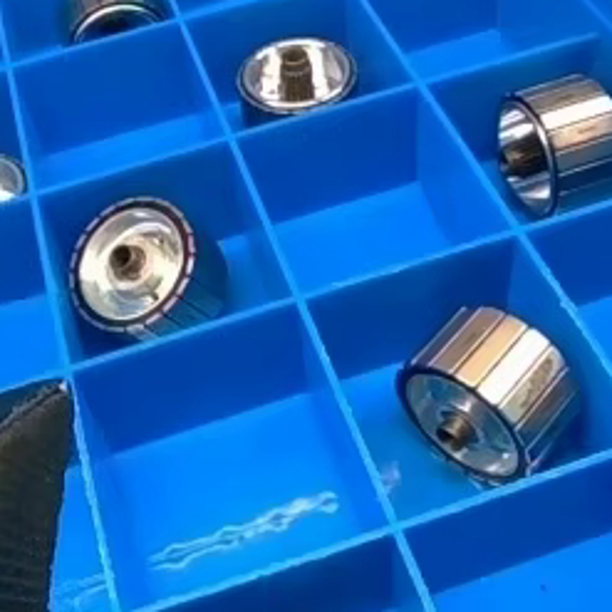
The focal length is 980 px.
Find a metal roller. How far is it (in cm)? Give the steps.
Location: (491, 395)
Edges: (434, 336), (549, 451)
Span in the image = √((549 − 434)² + (451 − 336)²) = 163 px
Real span ≈ 3.3 cm
Distance = focal length × real span ÷ span in the image = 980 × 3.3 ÷ 163 = 19.8 cm
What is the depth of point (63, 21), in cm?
30.4
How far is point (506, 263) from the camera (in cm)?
21.9
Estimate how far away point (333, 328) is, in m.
0.219
